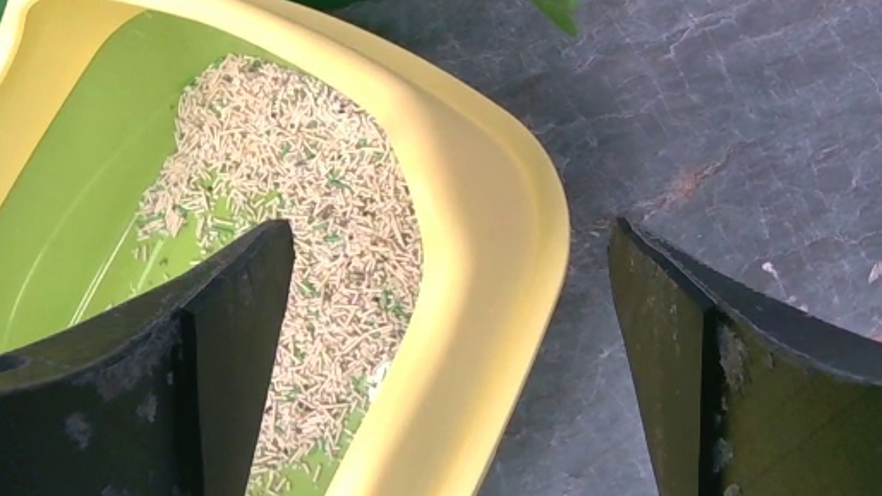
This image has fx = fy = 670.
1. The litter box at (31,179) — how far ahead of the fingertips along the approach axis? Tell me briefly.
Approximately 131 mm.
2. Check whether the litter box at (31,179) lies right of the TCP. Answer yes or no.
No.
